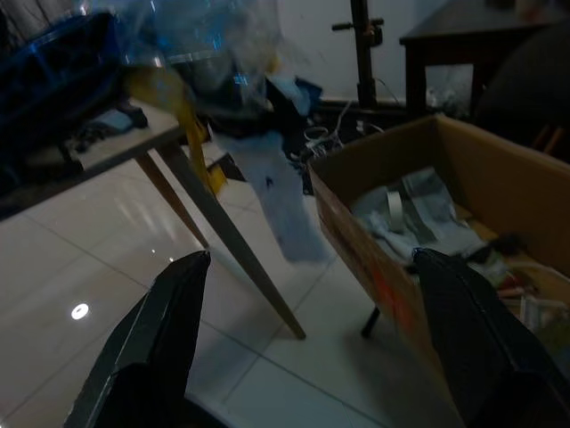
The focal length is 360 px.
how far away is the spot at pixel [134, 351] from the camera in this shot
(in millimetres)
Close to 67 mm.
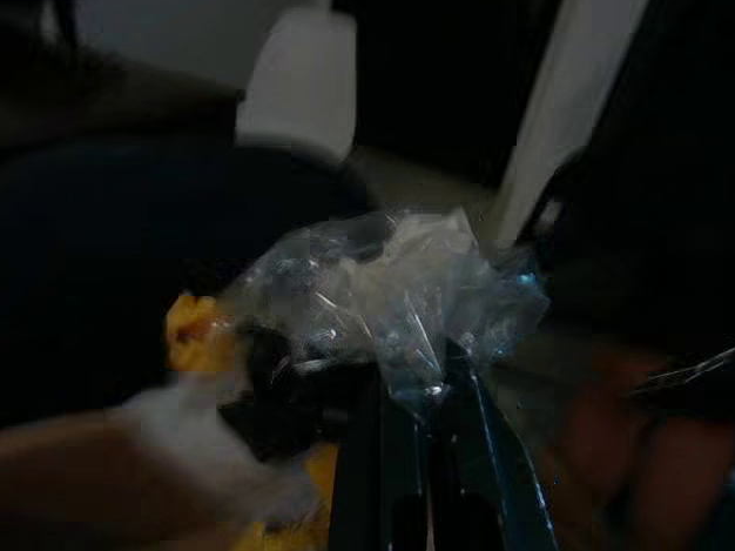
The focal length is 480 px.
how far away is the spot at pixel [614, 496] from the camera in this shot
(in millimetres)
Close to 900 mm.
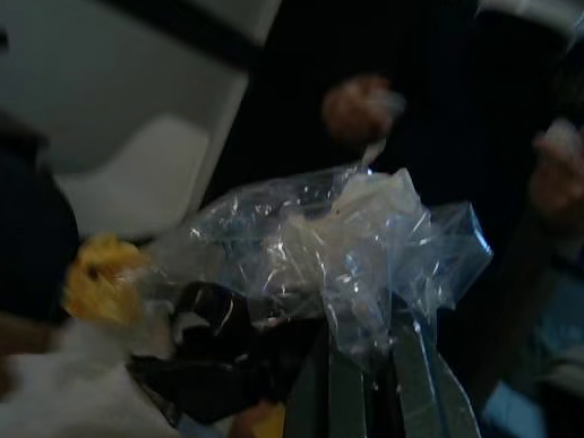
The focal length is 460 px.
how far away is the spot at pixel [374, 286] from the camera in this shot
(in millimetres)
Close to 91 mm.
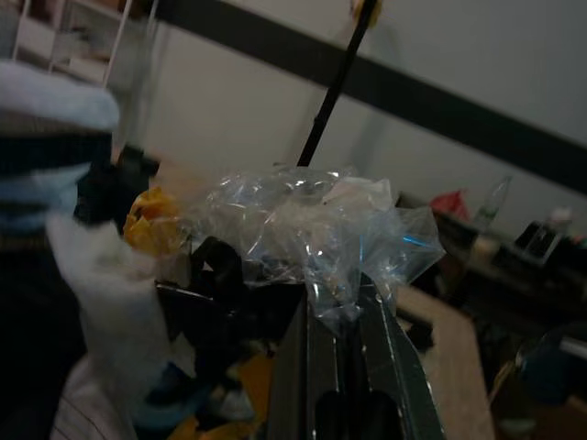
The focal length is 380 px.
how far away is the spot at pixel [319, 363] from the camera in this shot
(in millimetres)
Close to 71 mm.
